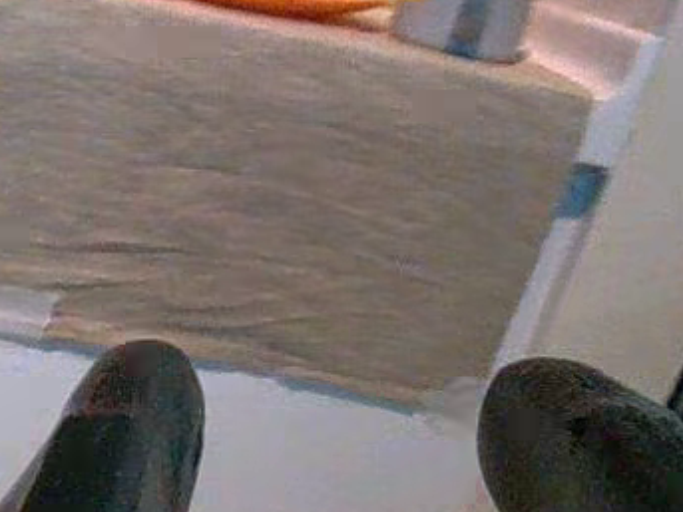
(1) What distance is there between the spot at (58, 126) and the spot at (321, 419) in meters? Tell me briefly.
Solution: Best guess: 0.245 m.
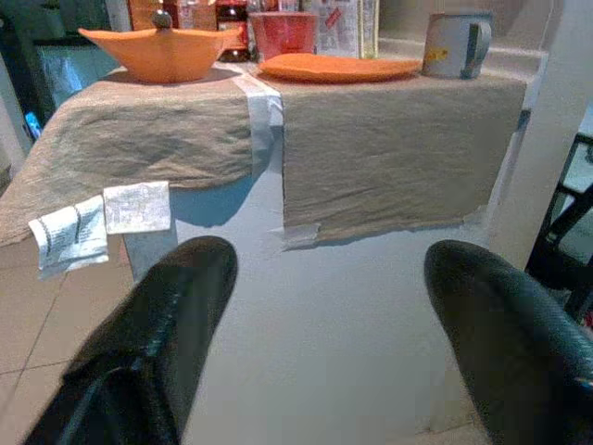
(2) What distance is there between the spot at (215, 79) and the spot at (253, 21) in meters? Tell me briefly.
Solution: Best guess: 0.235 m.
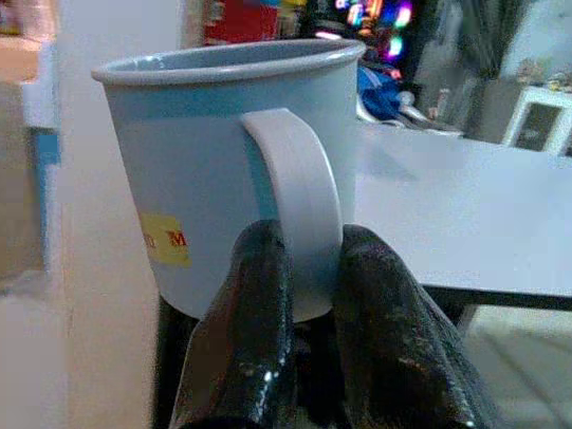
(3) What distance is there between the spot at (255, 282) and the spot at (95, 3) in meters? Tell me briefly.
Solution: Best guess: 0.308 m.
